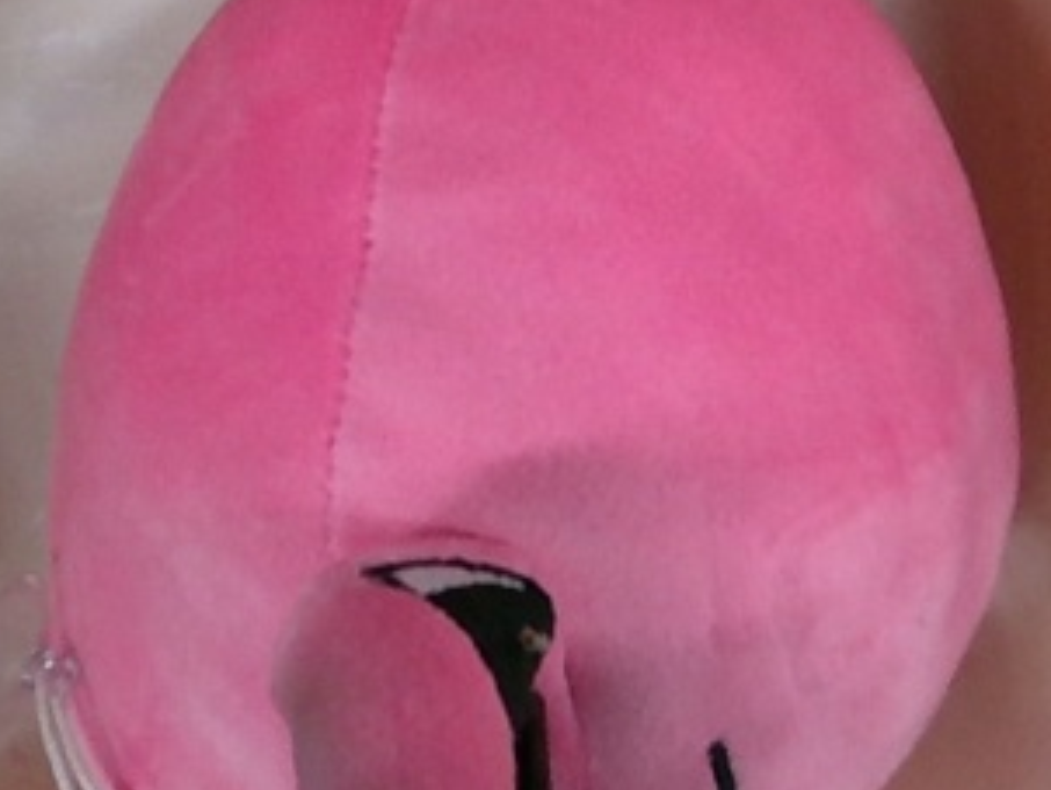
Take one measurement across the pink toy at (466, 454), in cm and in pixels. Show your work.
True size: about 14.5 cm
Endpoints: (68, 707), (948, 150)
Size in pixels = sqrt((948 - 68)^2 + (707 - 150)^2) = 1041 px
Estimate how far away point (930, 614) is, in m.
0.182
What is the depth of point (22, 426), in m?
0.305
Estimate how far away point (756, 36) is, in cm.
17.9
